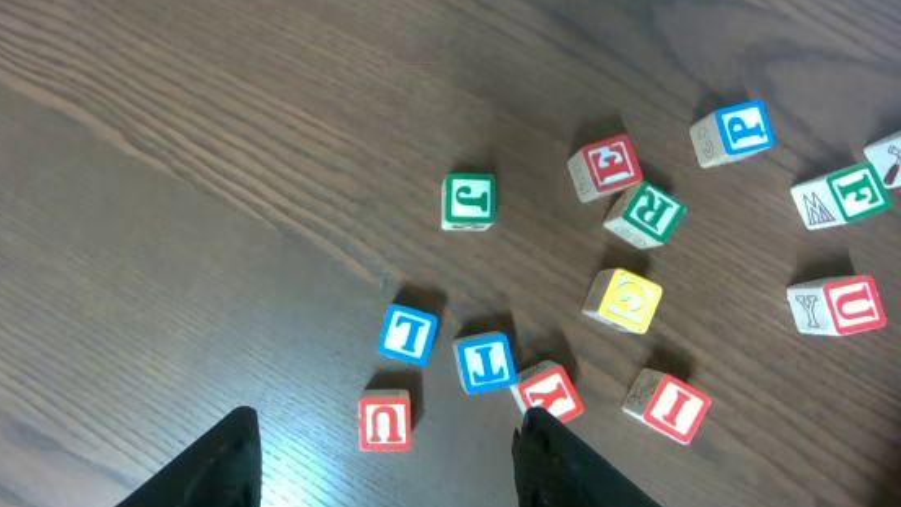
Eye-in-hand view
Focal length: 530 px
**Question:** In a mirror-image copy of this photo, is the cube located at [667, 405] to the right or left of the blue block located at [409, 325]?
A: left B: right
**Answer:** A

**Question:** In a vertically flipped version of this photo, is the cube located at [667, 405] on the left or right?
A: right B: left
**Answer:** A

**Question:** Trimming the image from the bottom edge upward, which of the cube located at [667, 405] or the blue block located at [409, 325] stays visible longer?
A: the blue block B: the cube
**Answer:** A

